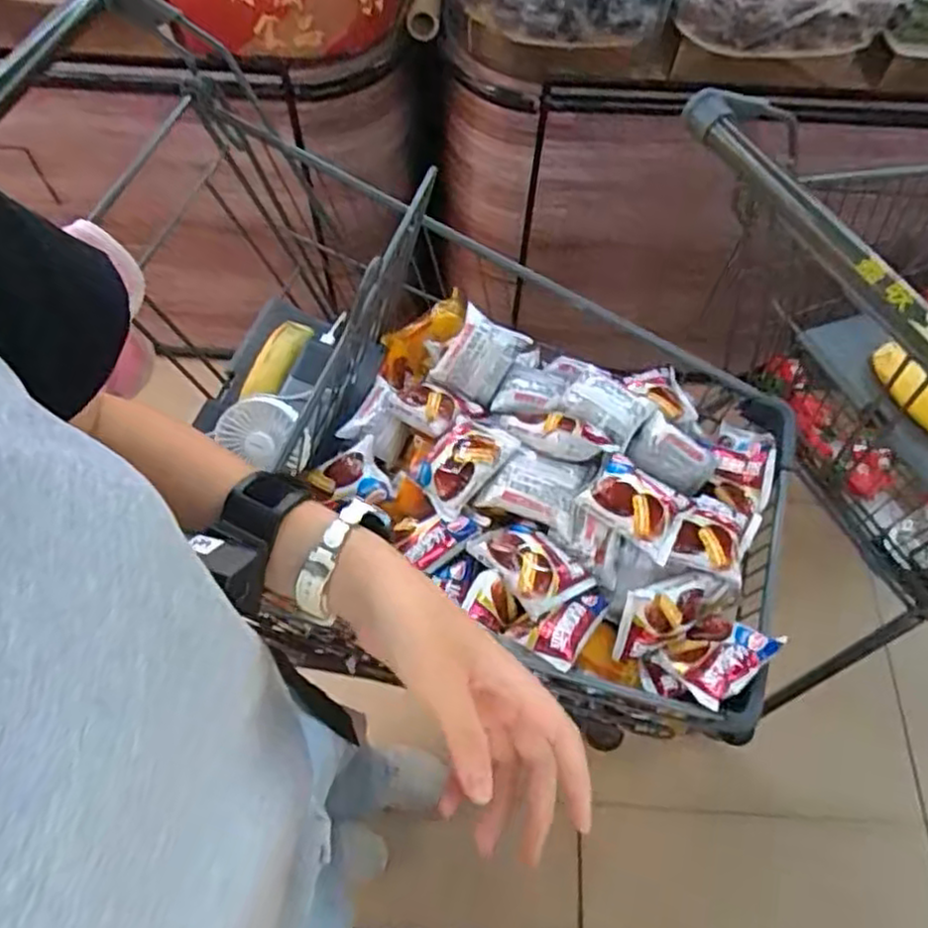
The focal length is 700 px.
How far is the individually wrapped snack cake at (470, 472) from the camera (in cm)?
68.5
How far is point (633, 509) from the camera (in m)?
0.646
